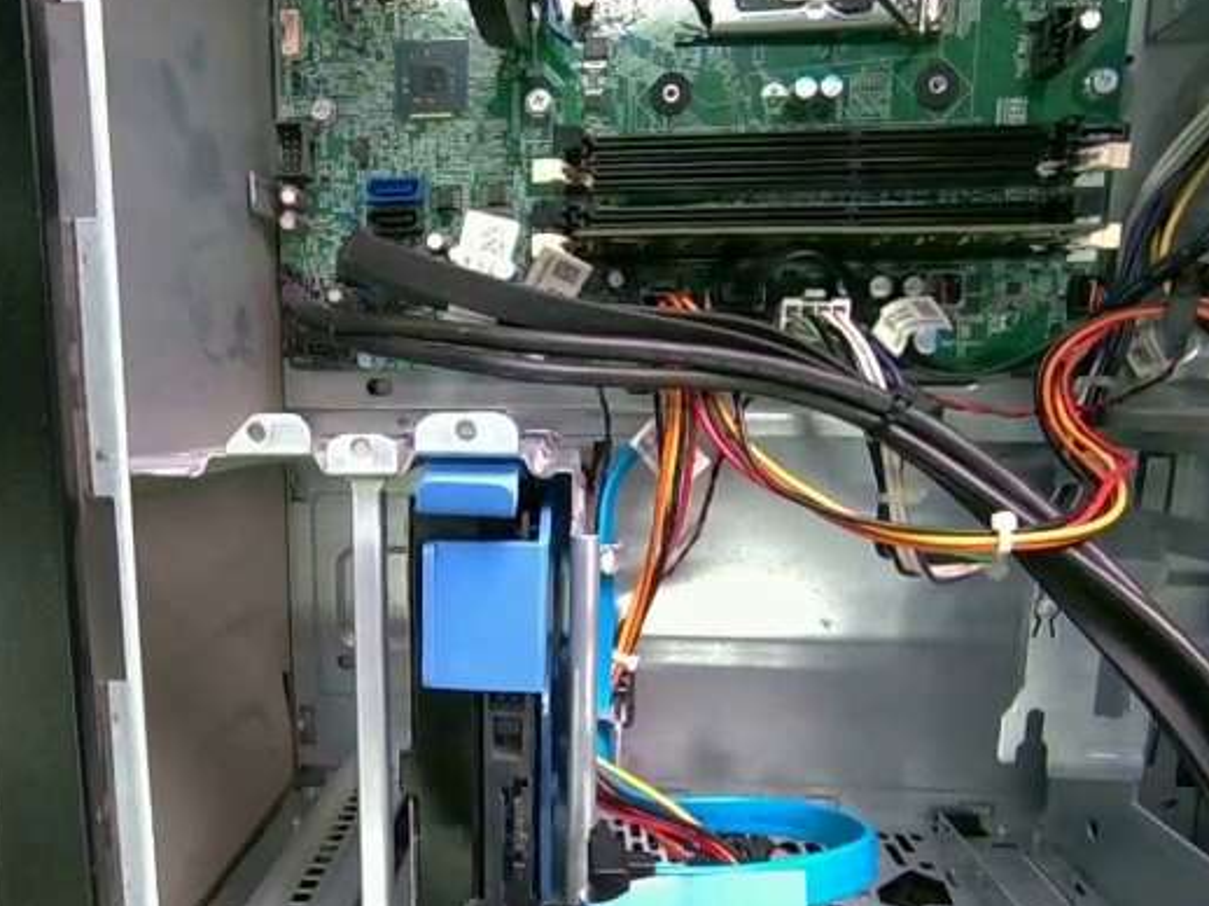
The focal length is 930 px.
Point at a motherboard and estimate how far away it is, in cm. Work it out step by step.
Pixel: (745, 148)
Edges: (278, 178), (1109, 178)
Span in the image = 1109 - 278 = 831 px
True span ≈ 23.5 cm
Distance = focal length × true span / span in the image = 930 × 23.5 / 831 = 26.3 cm
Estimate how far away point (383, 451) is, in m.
0.155
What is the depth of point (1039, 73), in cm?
25.2
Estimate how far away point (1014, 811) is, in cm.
30.6
